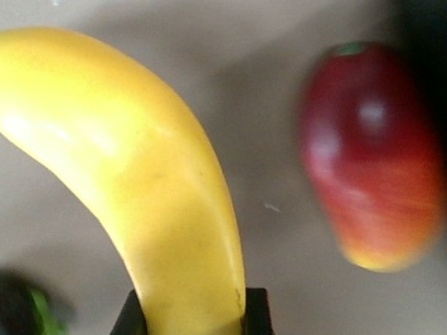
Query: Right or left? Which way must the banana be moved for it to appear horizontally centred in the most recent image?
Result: Right
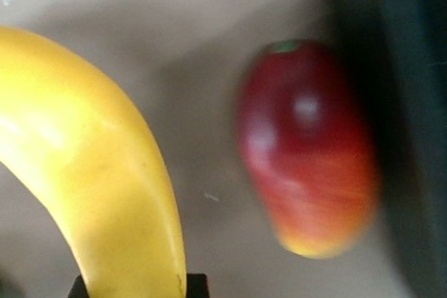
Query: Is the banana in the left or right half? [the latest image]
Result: Left
